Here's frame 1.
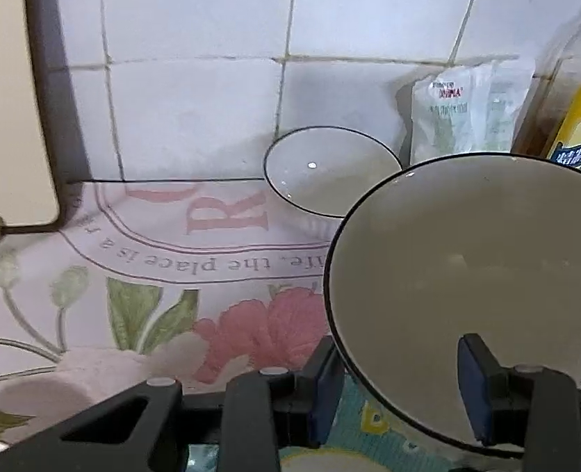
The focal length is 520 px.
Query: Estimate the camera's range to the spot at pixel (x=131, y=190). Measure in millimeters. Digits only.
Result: 479
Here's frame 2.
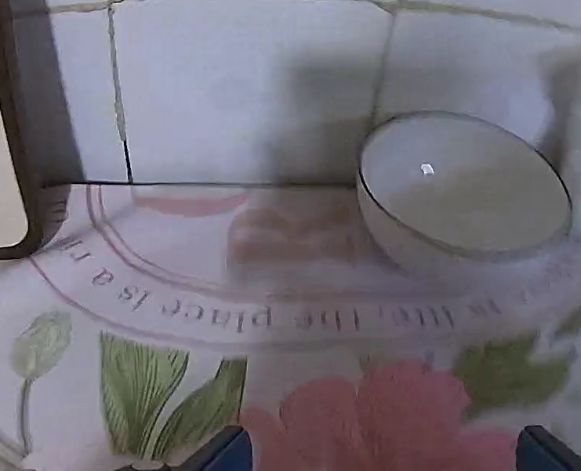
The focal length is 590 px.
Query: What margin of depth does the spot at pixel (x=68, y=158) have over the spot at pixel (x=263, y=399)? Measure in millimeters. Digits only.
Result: 83
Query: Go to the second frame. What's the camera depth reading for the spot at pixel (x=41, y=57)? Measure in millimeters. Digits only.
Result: 307
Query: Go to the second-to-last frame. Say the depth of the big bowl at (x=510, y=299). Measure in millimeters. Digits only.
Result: 171
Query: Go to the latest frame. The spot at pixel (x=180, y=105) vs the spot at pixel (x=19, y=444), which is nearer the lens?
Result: spot at pixel (x=19, y=444)
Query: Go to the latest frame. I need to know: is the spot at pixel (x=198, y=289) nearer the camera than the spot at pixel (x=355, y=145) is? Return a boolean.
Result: True
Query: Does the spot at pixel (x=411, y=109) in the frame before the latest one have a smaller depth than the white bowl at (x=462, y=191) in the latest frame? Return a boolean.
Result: False
